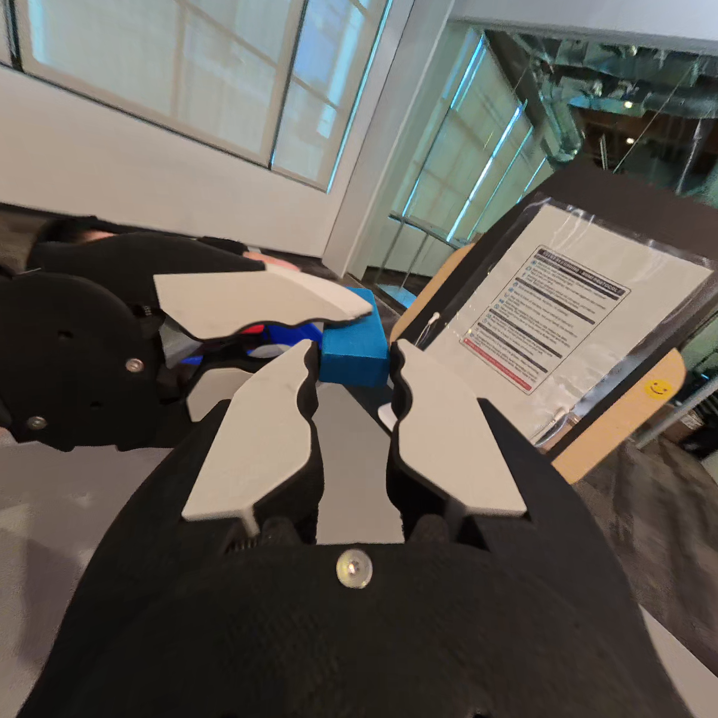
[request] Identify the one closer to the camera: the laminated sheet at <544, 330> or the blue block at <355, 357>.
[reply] blue block
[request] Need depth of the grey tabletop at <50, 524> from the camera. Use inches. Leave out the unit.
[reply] 10.5
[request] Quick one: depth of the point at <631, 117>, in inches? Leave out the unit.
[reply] 137.8
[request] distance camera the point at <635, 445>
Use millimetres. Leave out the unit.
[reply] 3100
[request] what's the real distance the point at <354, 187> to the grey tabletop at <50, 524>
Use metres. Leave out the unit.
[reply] 3.666
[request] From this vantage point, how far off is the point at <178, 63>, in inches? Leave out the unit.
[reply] 79.6
